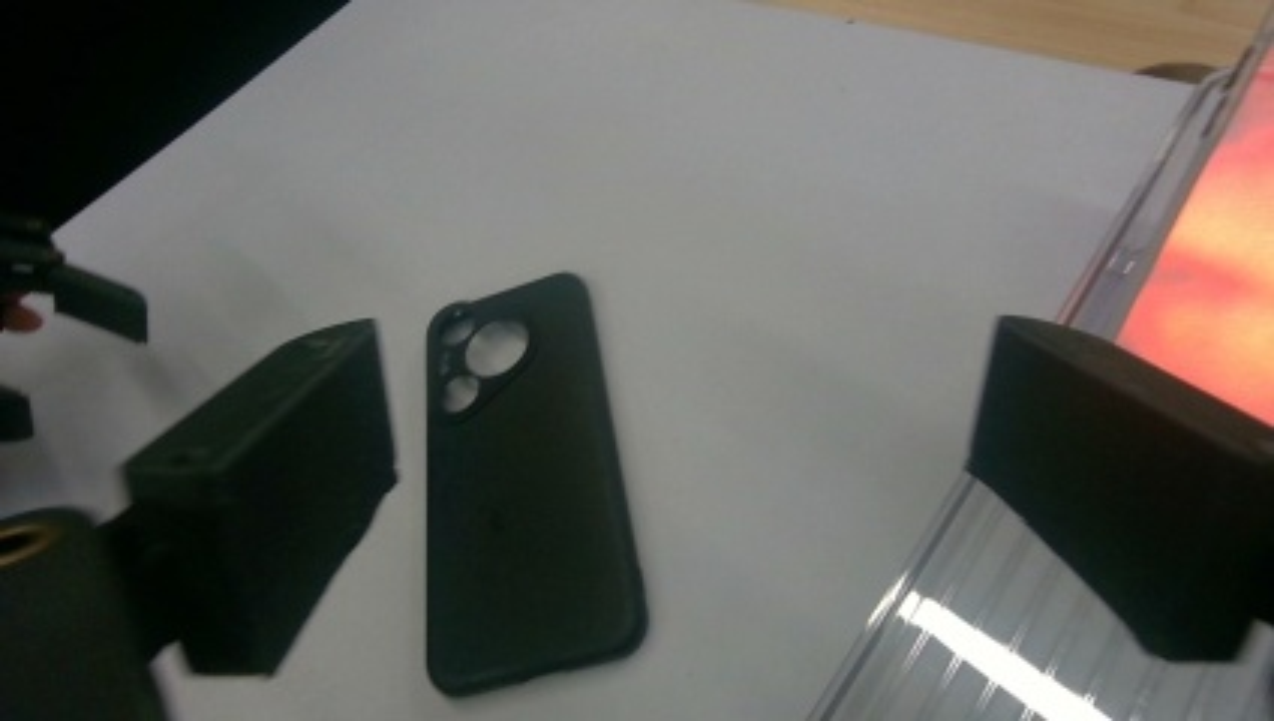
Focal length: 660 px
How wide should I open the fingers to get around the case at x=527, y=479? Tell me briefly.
Approximately 3.0 inches.
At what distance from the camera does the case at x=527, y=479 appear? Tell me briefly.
About 9.6 inches from the camera.
